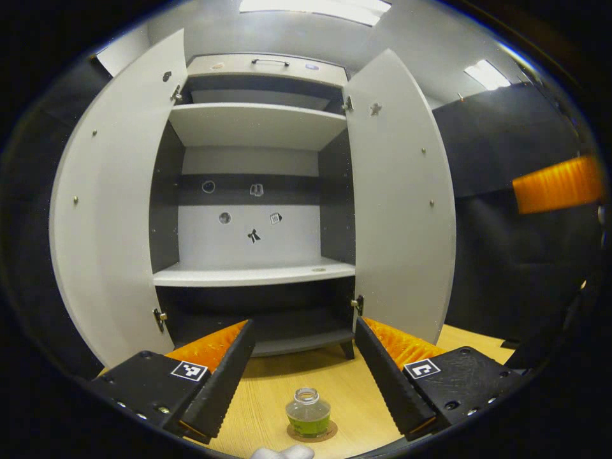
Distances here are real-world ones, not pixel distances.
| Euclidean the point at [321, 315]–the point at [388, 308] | 30.3 cm |
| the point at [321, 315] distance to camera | 59.5 cm |
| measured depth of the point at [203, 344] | 9.8 cm |
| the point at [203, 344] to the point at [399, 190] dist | 35.1 cm |
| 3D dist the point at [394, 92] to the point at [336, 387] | 74.5 cm |
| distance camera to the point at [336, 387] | 35.6 cm |
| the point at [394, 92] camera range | 28.1 cm |
